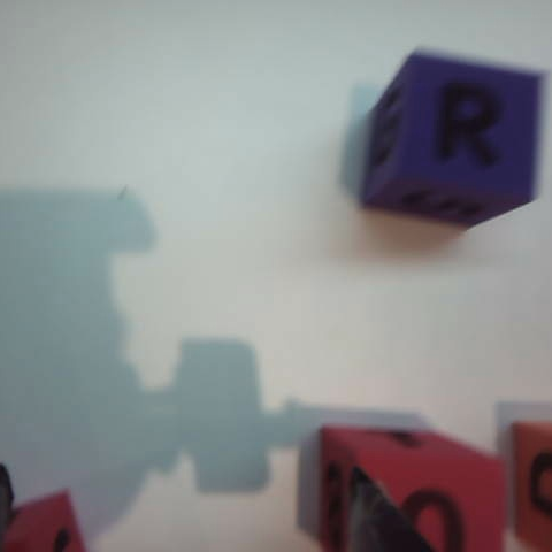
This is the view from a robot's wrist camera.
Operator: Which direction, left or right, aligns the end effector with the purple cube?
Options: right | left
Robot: right
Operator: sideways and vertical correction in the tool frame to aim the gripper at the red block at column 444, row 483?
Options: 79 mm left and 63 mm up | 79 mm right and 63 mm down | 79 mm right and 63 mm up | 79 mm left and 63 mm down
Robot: 79 mm right and 63 mm down
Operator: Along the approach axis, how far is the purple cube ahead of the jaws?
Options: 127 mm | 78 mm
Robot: 127 mm
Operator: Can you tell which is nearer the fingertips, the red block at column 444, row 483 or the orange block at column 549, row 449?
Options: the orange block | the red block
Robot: the red block
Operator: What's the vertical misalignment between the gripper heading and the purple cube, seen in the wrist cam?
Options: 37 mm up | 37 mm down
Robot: 37 mm up
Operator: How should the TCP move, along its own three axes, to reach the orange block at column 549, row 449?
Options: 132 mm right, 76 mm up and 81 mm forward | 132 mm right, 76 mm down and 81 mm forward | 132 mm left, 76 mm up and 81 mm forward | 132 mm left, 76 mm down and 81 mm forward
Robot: 132 mm right, 76 mm down and 81 mm forward
